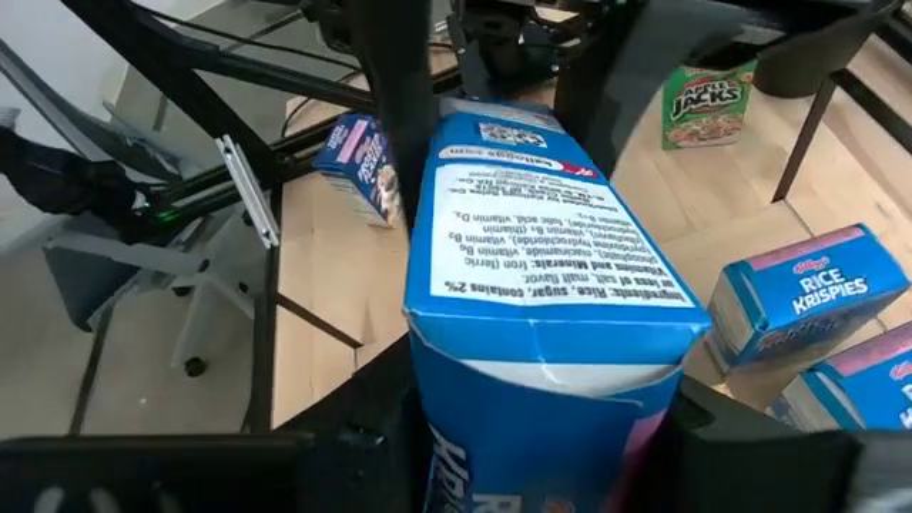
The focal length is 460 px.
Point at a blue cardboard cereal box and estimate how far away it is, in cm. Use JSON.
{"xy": [549, 242], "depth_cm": 7.3}
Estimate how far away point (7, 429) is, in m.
1.808
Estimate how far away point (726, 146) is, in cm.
47.4
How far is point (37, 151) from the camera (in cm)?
58.9
